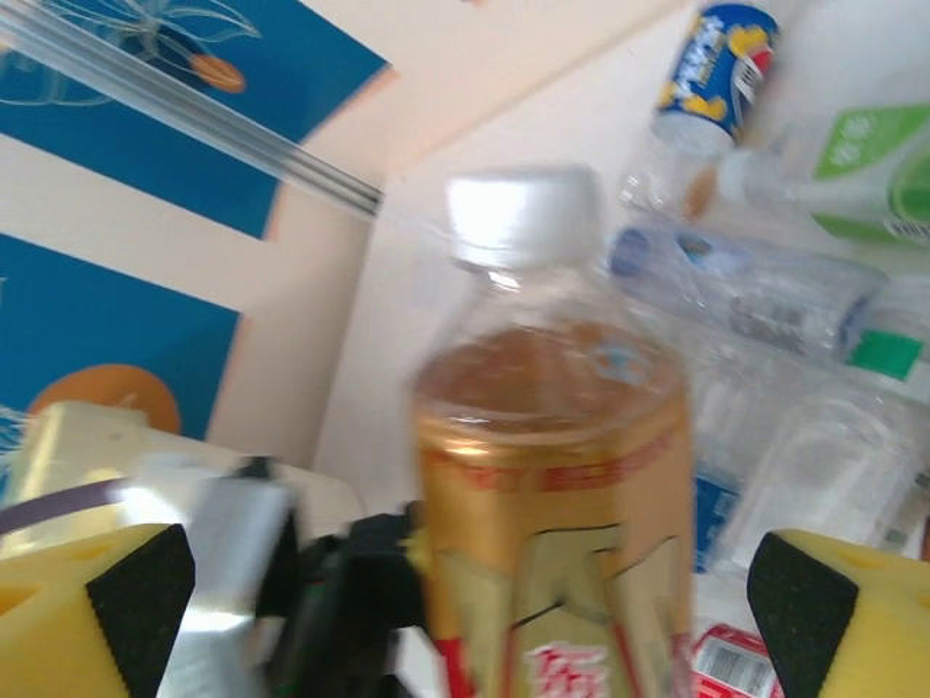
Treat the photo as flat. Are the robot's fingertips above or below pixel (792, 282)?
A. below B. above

A

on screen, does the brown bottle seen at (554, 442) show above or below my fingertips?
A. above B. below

A

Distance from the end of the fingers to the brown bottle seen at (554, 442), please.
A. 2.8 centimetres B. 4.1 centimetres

A

